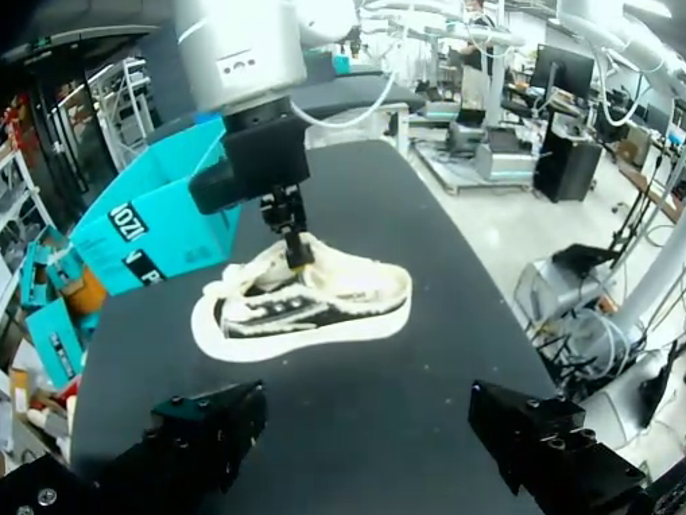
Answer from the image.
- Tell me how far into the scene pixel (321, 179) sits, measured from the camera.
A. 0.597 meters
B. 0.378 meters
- A
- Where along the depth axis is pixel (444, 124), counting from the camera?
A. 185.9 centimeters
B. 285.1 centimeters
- B
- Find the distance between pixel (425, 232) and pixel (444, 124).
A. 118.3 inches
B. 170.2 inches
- A
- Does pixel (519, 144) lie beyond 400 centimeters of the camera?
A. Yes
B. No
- B
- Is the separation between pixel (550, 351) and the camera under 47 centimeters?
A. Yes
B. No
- B
